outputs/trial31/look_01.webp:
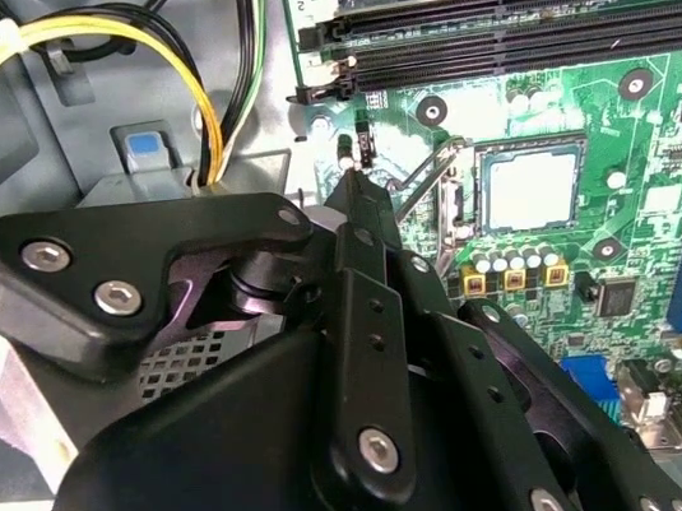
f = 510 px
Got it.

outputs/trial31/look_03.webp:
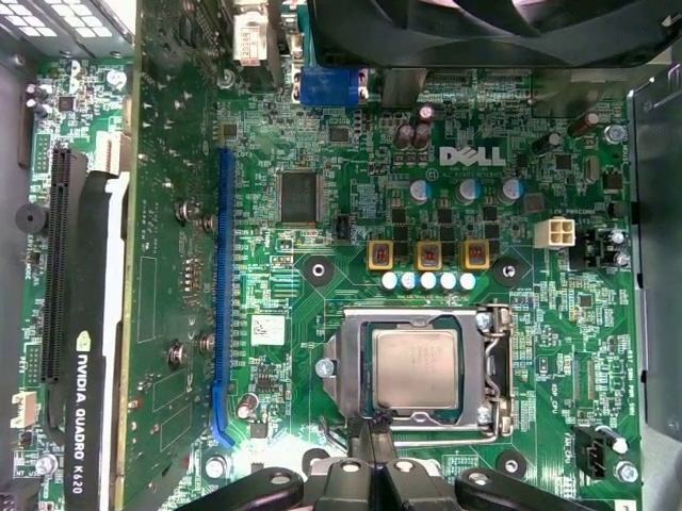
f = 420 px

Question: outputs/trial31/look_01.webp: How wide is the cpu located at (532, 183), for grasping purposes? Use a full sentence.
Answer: Width-wise, the cpu located at (532, 183) comes in at 0.038 metres.

